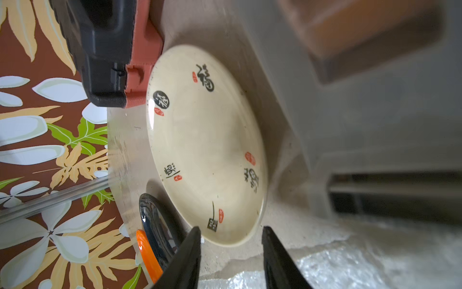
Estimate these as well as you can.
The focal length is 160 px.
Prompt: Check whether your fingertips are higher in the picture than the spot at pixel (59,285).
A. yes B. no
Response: A.

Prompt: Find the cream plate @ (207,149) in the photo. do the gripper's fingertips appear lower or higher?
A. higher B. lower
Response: B.

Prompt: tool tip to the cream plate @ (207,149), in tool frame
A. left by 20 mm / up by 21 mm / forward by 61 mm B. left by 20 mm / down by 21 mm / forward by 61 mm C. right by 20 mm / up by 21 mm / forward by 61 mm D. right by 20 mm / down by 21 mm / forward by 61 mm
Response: A.

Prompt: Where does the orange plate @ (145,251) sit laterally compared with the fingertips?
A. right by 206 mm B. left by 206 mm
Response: B.

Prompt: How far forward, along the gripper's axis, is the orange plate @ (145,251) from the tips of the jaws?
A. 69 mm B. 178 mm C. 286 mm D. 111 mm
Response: B.

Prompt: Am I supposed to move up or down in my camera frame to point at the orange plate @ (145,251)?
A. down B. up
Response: A.

